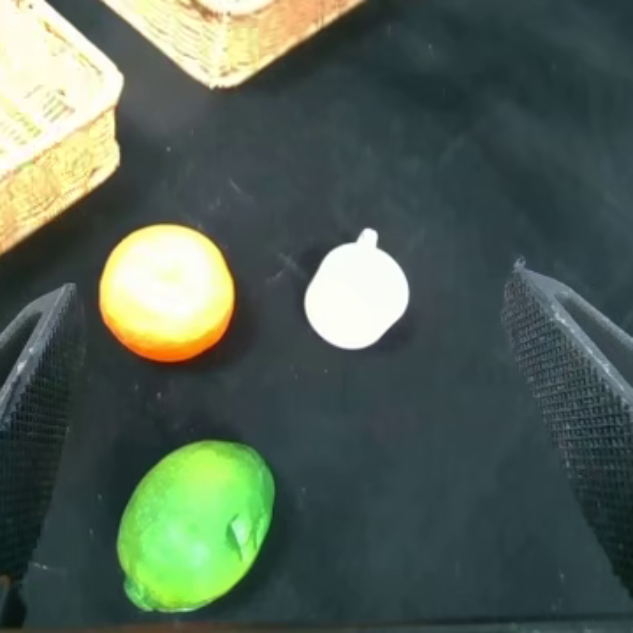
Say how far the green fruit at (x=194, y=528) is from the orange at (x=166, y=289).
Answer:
0.117 metres
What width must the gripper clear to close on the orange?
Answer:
0.071 metres
